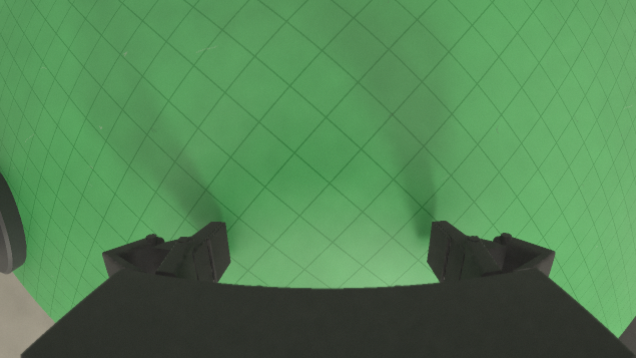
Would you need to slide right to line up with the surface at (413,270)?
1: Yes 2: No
1
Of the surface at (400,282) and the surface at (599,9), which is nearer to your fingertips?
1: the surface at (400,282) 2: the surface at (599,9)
1
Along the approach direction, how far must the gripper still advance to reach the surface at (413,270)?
0.007 m
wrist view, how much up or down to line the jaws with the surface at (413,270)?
down by 0.018 m
